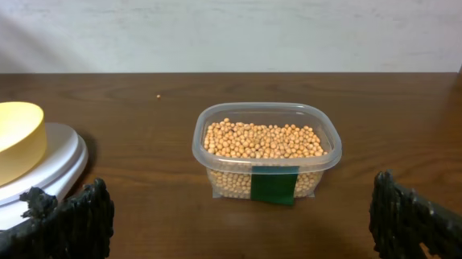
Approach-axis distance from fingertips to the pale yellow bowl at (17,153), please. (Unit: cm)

14.5 centimetres

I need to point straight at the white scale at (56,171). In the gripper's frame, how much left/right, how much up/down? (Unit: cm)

20.2 centimetres left, 10.9 centimetres down

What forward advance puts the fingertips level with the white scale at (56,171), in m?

0.163 metres

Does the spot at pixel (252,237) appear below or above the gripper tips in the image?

below

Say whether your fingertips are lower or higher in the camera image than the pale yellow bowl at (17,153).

lower

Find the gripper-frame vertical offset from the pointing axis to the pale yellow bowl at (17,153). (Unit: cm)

7.3 centimetres down

